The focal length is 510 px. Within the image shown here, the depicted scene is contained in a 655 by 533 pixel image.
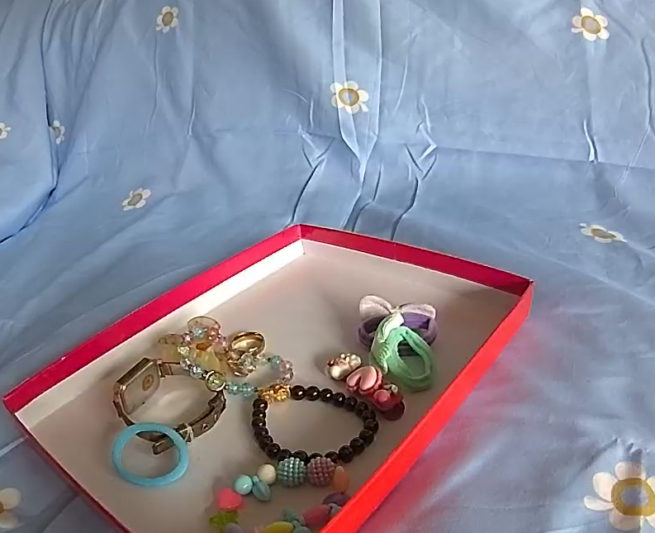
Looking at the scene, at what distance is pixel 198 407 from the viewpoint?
0.900ft

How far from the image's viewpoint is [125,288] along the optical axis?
453 mm

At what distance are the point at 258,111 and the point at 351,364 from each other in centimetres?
45.6

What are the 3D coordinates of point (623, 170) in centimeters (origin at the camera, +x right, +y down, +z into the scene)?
(32.2, -12.3, 48.6)

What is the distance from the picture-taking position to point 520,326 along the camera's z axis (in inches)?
12.88

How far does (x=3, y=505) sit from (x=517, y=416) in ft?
0.921

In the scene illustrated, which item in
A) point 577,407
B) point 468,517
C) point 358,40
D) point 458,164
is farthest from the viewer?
point 358,40

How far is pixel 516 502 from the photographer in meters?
0.193

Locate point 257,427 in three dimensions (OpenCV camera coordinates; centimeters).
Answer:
(-3.6, 8.3, 25.1)

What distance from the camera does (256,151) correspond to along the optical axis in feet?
2.113

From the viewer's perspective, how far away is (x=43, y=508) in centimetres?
20.9

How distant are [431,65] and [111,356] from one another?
498mm

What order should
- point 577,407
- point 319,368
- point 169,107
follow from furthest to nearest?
point 169,107
point 319,368
point 577,407

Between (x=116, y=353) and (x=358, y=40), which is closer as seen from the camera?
(x=116, y=353)

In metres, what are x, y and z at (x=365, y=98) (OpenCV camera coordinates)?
(0.050, -0.207, 0.600)

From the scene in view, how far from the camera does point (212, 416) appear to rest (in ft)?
0.854

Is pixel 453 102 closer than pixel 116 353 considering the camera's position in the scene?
No

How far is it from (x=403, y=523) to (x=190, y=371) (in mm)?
159

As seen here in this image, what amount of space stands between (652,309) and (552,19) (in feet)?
1.332

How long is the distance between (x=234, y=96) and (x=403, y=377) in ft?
1.688

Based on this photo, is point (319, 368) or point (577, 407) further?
point (319, 368)

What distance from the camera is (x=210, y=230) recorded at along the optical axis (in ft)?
1.894

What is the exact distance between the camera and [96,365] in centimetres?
30.5
